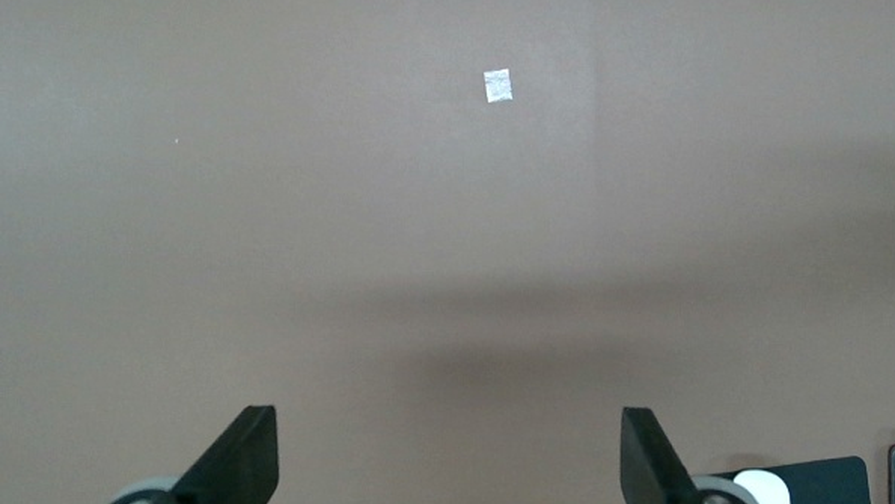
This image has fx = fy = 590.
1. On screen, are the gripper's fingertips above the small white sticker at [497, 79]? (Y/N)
N.
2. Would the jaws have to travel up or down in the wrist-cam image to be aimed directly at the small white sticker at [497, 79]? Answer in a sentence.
In this camera frame, the fingers aim at the small white sticker at [497, 79] once they move up.
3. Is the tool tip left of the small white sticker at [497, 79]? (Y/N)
Y
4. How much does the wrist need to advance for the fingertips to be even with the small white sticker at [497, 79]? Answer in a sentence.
Projected onto the approach axis, the distance from the fingertips to the small white sticker at [497, 79] comes to 41.2 cm.
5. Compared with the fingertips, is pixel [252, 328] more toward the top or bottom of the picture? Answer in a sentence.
Pixel [252, 328] is closer to the top edge than the fingertips.
